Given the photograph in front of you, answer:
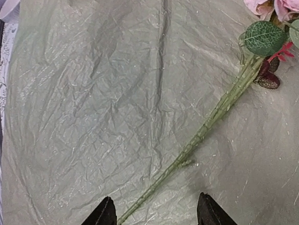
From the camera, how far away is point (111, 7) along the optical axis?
0.188m

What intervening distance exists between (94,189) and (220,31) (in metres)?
0.218

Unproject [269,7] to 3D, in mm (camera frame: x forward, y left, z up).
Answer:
(116, -108, 96)

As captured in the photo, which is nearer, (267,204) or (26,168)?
(267,204)

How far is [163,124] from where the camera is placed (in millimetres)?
165

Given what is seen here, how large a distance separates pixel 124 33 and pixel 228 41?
0.115 m

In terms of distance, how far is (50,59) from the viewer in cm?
20.6

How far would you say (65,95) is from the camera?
0.197 metres

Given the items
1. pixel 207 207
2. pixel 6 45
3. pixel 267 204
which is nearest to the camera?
pixel 207 207

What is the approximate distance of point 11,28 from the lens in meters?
0.332

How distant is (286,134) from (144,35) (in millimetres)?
178

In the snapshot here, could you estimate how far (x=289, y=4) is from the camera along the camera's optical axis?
0.329 ft

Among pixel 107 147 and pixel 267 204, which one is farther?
pixel 107 147

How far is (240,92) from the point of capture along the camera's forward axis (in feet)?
0.463

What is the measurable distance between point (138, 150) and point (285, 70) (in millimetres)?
169

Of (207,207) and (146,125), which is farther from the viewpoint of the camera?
(146,125)

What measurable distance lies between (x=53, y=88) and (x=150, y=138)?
0.139m

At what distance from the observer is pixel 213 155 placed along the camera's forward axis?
14.4 cm

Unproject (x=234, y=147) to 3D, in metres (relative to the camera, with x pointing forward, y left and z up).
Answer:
(0.141, -0.074, -0.030)

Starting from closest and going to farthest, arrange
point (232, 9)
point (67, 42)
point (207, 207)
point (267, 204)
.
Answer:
1. point (207, 207)
2. point (267, 204)
3. point (232, 9)
4. point (67, 42)

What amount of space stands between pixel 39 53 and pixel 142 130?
18.7 centimetres

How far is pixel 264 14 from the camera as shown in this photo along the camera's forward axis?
127mm

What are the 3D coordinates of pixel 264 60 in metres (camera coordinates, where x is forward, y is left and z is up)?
(0.122, -0.095, 0.044)
